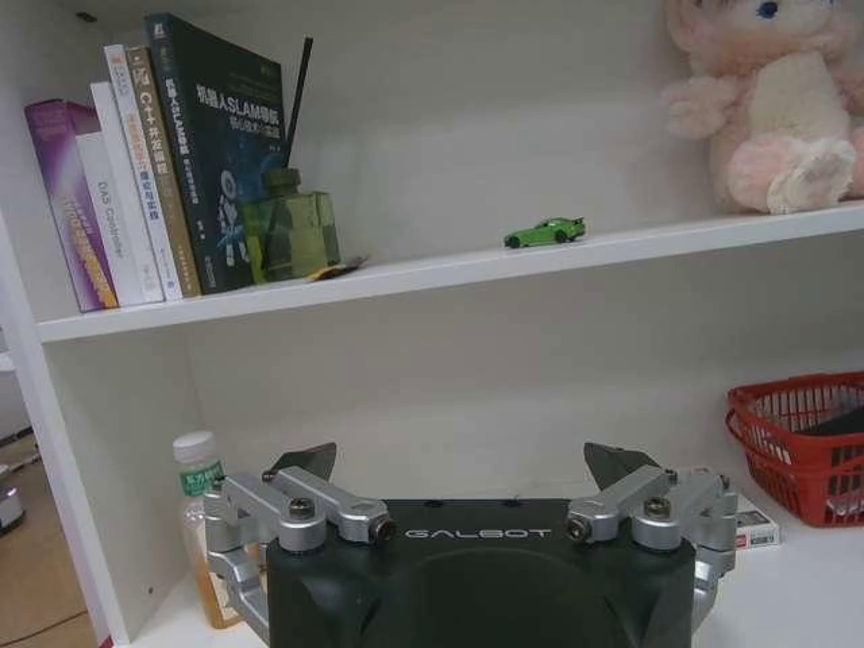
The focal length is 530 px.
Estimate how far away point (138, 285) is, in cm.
53.4
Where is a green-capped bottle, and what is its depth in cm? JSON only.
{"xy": [199, 475], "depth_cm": 54.0}
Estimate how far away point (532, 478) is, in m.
0.750
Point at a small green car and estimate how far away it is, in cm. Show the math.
Position in the image: (547, 234)
Opposite edges: (504, 238), (584, 227)
Size in the image = √((584 - 504)² + (238 - 227)²) = 81 px
Real size ≈ 8.0 cm
Distance from the camera = focal length · real size / size in the image = 530 · 8.0 / 81 = 52.3 cm
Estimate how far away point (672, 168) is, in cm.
66.0
